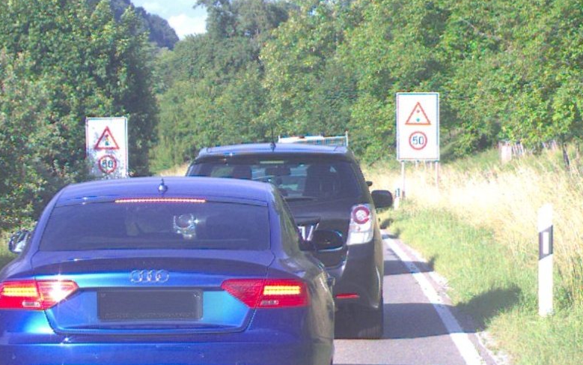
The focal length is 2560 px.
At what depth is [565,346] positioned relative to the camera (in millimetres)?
18418

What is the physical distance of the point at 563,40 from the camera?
4835 cm

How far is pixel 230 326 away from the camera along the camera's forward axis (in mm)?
12571

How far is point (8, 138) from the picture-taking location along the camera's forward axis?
55.2 meters

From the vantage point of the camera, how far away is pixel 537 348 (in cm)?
1930

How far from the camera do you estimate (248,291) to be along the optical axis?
496 inches

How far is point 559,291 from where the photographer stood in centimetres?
2367

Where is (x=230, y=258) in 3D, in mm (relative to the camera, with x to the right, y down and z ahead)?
(-306, 372, 12763)

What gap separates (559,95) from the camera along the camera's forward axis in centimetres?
5392

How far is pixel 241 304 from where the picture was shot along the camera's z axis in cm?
1258

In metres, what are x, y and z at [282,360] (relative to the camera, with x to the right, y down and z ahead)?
(-0.04, 0.86, 12.53)
